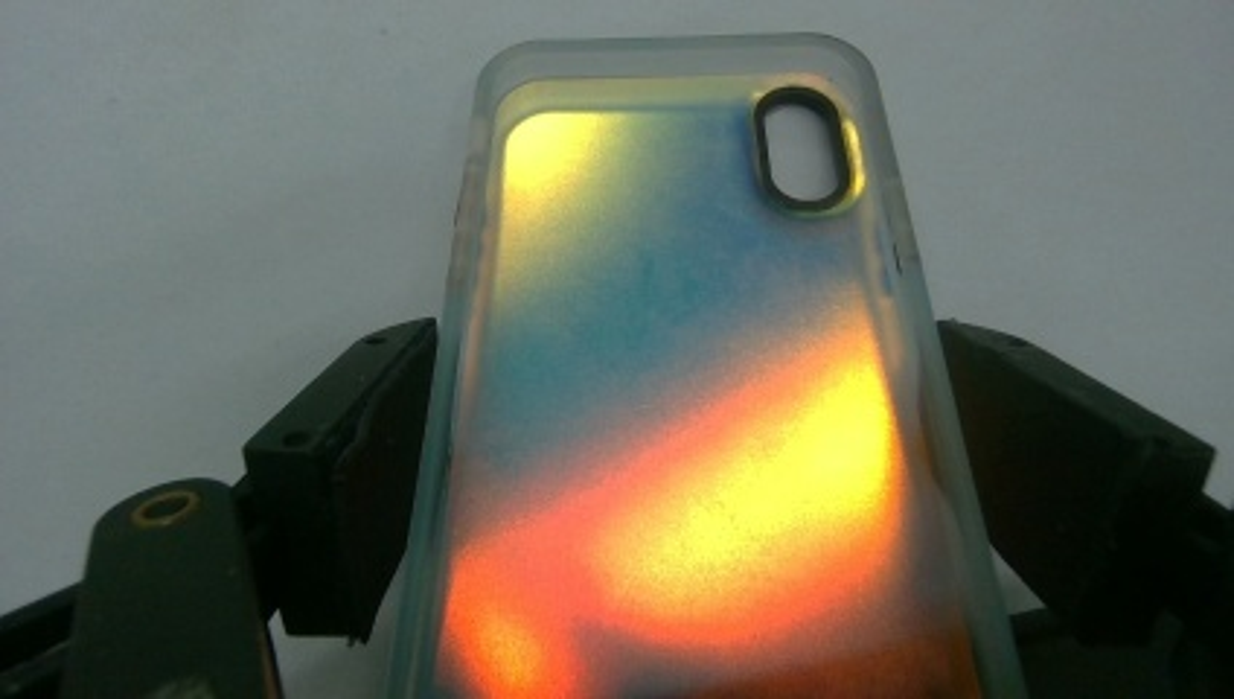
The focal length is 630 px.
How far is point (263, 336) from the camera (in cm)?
11.3
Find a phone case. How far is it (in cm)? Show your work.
Location: (697, 522)
Opposite edges: (438, 365), (941, 365)
Size in pixels = 941 − 438 = 503 px
Real size ≈ 7.1 cm
Distance = focal length × real size ÷ size in pixels = 630 × 7.1 ÷ 503 = 8.9 cm
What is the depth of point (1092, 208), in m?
0.121
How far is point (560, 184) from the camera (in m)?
0.100
